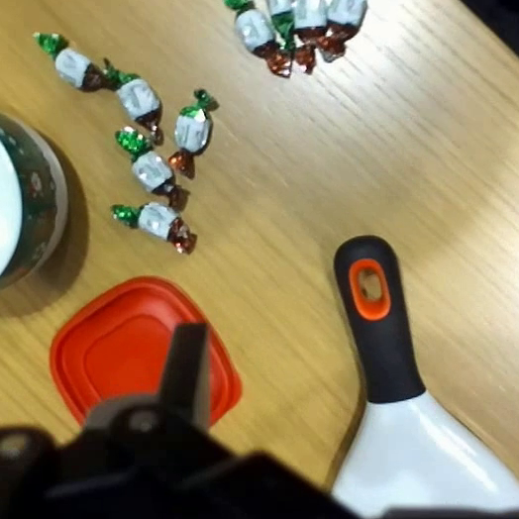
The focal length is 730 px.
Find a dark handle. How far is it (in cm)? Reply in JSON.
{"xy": [364, 263], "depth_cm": 42.8}
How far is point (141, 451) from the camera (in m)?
0.108
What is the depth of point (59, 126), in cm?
48.2
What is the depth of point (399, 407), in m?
0.458
